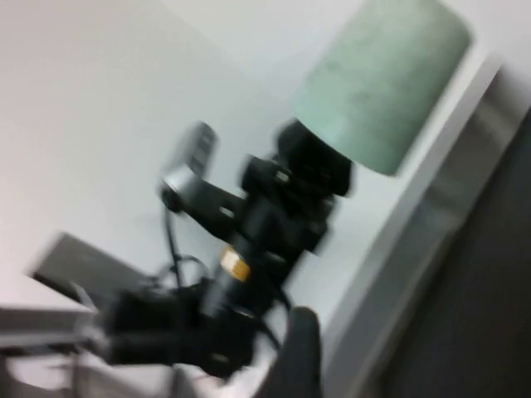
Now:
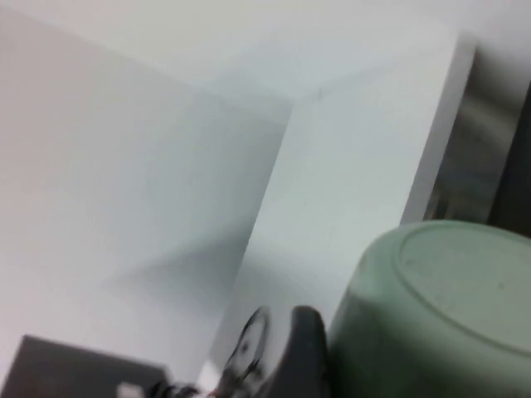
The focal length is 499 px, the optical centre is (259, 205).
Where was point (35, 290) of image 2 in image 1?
[72, 192]
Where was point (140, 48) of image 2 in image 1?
[215, 14]
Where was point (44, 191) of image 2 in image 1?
[103, 111]
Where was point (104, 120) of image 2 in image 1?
[168, 67]
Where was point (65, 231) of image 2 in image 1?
[111, 150]
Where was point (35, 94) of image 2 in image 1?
[118, 29]
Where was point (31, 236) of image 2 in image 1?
[82, 145]
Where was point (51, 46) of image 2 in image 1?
out of view
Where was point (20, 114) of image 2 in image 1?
[101, 42]
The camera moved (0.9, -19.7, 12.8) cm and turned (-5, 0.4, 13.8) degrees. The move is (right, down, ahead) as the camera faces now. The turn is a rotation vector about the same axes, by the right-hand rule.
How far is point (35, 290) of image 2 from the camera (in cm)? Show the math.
In image 1: (72, 192)
Lens distortion: small
Corrected for the turn = (72, 192) rotated by (5, -0.4, -13.8) degrees = (65, 194)
Shift in y = 194 - 290 = -96 px
Pixels from centre = 194 - 205 = -11 px
Depth = (focal length · move down - pixels from centre · move ahead) / shift = (499 · (-19.7) - (-11) · 12.8) / (-96) = (-9830.3 - (-140.8)) / (-96) = -9689.5 / (-96) = 100.9 cm
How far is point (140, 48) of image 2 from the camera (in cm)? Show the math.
In image 1: (215, 14)
Lens distortion: small
Corrected for the turn = (215, 14) rotated by (5, -0.4, -13.8) degrees = (158, -20)
Shift in y = -20 - 48 = -68 px
Pixels from centre = -20 - 205 = -225 px
Depth = (focal length · move down - pixels from centre · move ahead) / shift = (499 · (-19.7) - (-225) · 12.8) / (-68) = (-9830.3 - (-2880)) / (-68) = -6950.3 / (-68) = 102.2 cm
